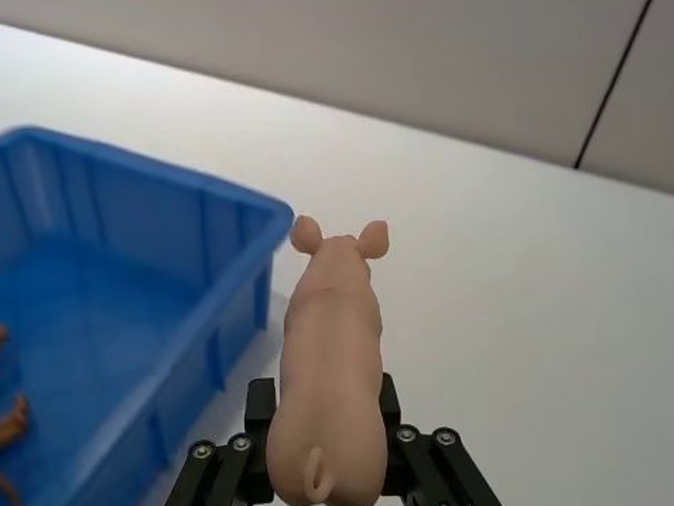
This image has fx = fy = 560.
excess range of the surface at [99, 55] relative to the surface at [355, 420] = 43 cm
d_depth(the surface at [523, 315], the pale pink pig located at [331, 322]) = 19 cm
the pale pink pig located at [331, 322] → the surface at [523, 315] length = 22 cm
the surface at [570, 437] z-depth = 28 cm
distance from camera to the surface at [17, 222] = 32 cm
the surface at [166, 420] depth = 22 cm
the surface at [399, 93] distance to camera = 52 cm
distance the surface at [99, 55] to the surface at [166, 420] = 48 cm
